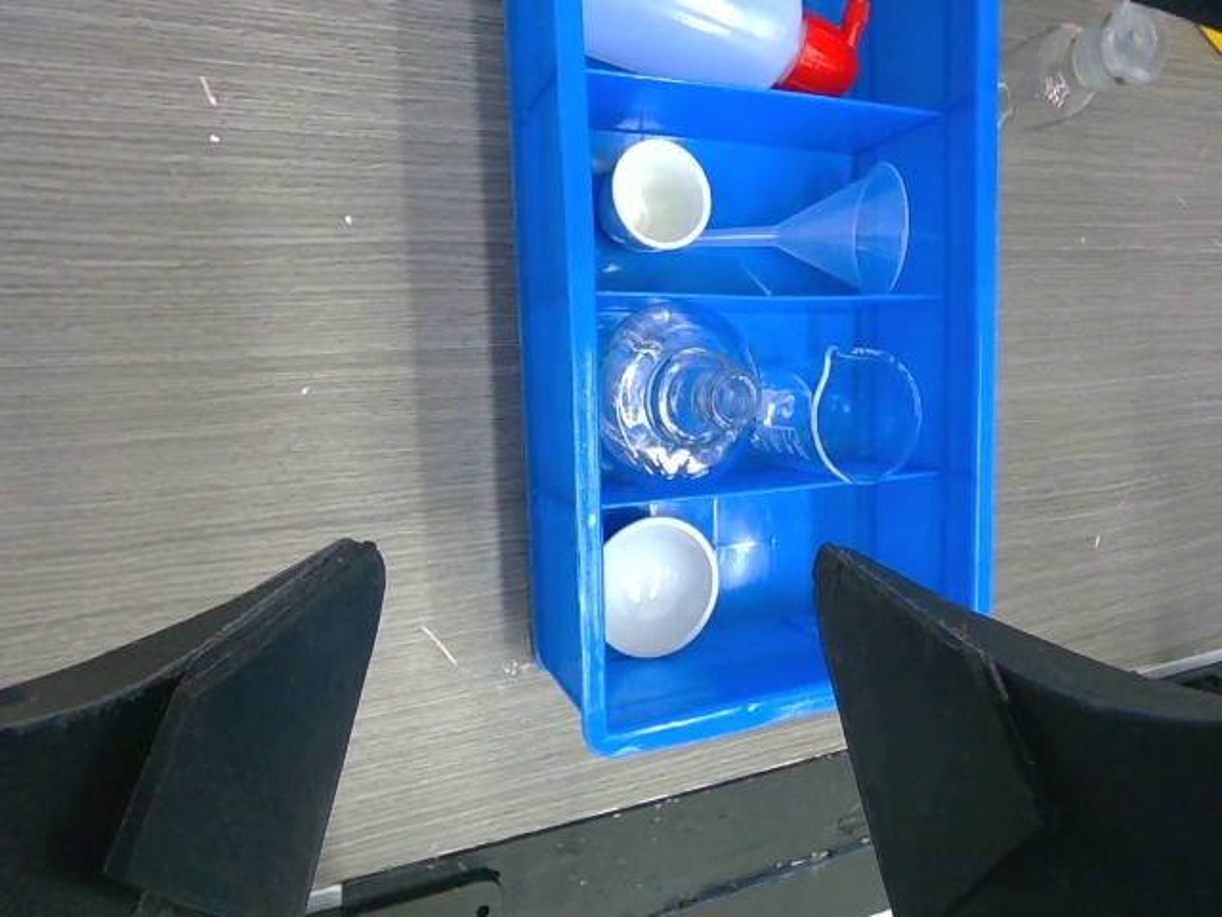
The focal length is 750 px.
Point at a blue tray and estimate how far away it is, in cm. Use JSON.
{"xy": [774, 151], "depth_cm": 37.4}
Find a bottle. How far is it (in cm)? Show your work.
Location: (676, 377)
Edges: (679, 304), (679, 478)
Apparent size = 478 - 304 = 174 px
Real size ≈ 7.2 cm
Depth = focal length × real size / apparent size = 750 × 7.2 / 174 = 31.0 cm
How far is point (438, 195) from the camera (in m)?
0.320
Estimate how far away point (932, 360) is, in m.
0.350
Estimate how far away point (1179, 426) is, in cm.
51.2
